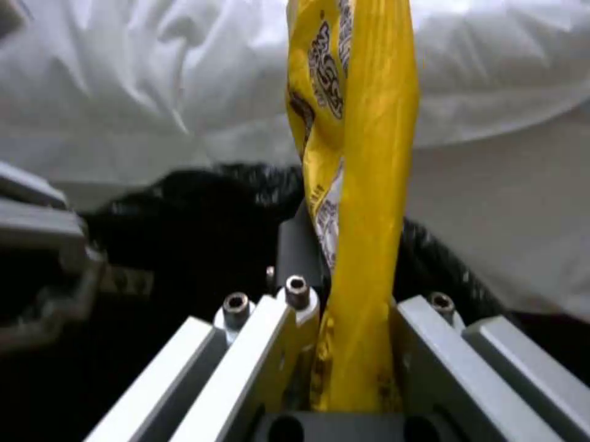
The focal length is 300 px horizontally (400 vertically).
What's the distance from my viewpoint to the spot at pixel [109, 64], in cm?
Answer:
25.2 centimetres.
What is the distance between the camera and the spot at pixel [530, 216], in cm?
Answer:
32.6 centimetres.
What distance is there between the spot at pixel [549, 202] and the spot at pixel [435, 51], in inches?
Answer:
7.6 inches.
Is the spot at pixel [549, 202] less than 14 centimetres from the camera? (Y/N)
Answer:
N.
